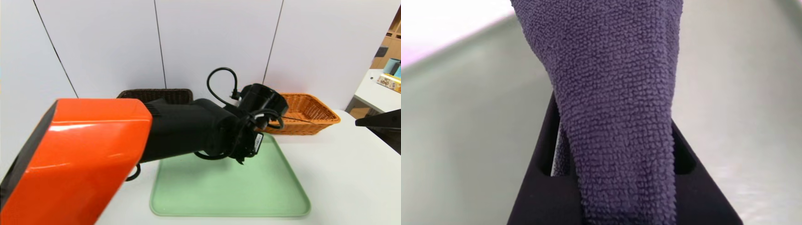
Looking through the camera, the purple microfibre cloth seen at column 607, row 65 is about 0.067 m away.
Comparing the surface at column 792, row 205 with the surface at column 632, row 109, the nearer to the camera is the surface at column 632, row 109.
The camera sees the surface at column 460, row 100 at a depth of 0.218 m.
Taking depth into account, the purple microfibre cloth seen at column 607, row 65 and the surface at column 460, row 100 are 0.186 m apart.
The estimated depth of the surface at column 402, row 164 from the camera is 0.214 m.
